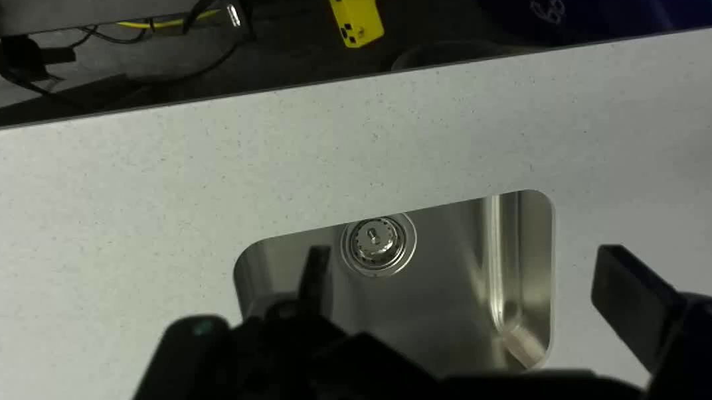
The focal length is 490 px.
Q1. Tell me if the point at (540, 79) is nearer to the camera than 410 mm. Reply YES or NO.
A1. NO

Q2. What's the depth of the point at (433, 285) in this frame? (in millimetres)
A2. Close to 753 mm.

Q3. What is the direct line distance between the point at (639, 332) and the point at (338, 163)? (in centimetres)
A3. My estimate is 39.4 cm.

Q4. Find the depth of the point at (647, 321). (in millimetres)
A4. Around 127 mm.

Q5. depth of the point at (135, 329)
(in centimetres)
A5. I'd estimate 52.9 cm.

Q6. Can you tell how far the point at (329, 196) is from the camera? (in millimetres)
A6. 517 mm.

